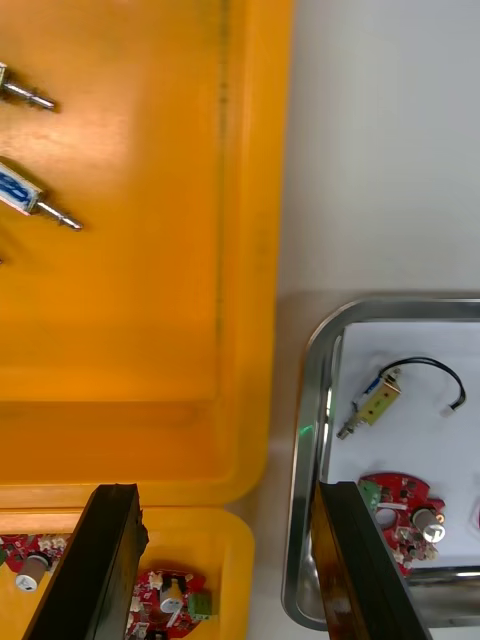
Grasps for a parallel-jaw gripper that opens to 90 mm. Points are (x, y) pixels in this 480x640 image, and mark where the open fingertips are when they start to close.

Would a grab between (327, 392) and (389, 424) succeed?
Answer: Yes

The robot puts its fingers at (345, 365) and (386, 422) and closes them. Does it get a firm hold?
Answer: Yes

